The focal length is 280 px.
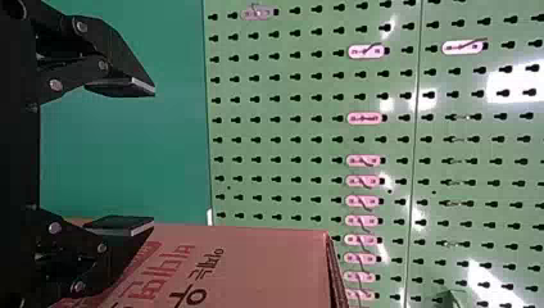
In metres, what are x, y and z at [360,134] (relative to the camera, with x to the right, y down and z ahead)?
(0.208, -0.051, 0.650)

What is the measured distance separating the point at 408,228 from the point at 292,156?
0.334 metres

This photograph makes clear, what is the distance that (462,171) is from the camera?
2.057 feet

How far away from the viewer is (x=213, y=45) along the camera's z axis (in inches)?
26.69

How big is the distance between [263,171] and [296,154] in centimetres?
9.5

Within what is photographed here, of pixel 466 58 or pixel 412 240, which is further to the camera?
pixel 412 240

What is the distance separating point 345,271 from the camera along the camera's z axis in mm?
718

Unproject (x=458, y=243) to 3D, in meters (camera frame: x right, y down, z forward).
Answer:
(0.448, 0.208, 0.655)

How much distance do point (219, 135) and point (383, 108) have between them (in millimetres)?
400

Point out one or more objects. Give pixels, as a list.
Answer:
- box [270, 266]

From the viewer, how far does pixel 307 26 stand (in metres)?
0.634

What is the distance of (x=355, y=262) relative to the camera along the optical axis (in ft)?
2.330

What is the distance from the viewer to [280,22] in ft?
2.110

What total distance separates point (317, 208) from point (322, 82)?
308mm

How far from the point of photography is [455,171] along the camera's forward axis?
630mm

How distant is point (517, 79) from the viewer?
576mm

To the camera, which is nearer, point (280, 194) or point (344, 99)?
point (344, 99)
